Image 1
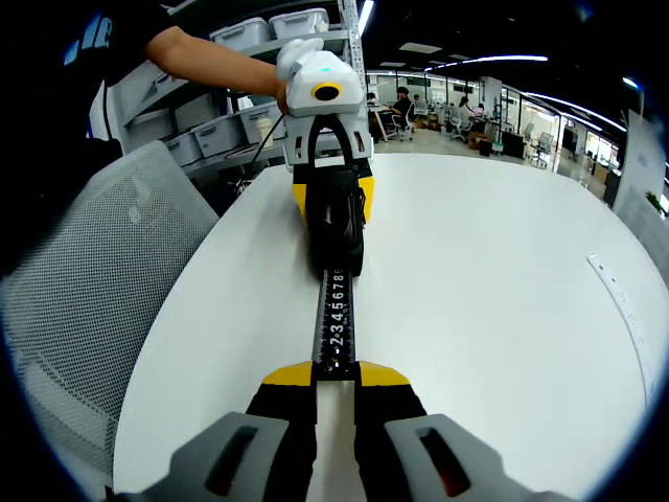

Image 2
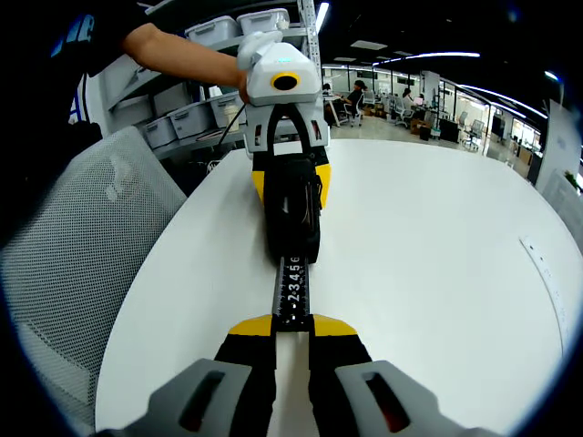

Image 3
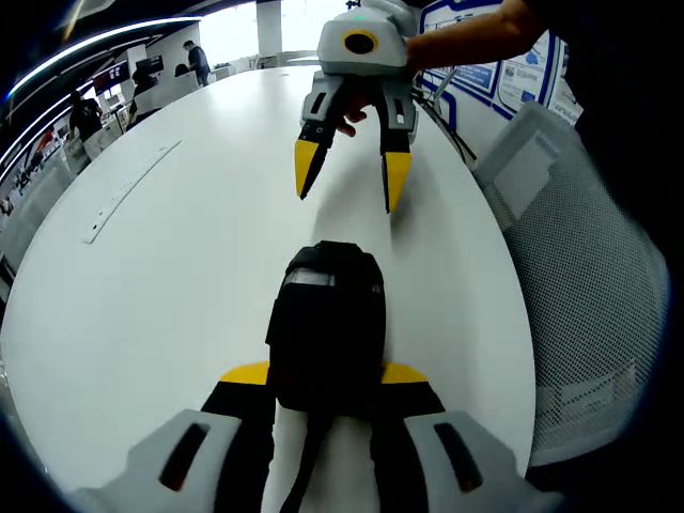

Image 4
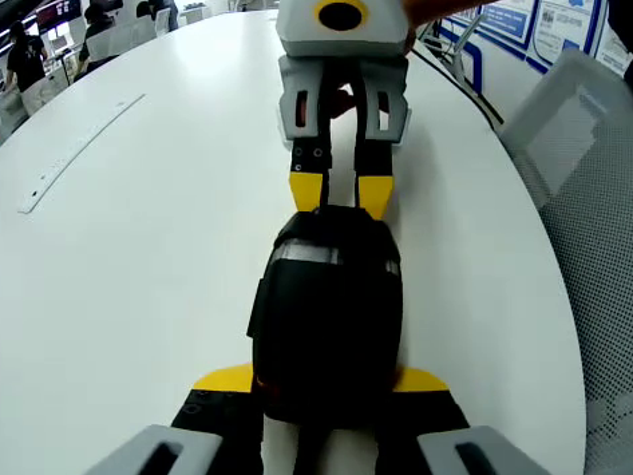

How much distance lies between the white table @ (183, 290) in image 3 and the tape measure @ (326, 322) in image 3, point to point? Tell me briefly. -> Estimated: 6 inches.
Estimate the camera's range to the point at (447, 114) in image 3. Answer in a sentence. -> That's 97 inches.
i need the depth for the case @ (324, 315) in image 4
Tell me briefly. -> 3 inches or so.
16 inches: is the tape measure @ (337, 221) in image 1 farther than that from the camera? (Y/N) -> N
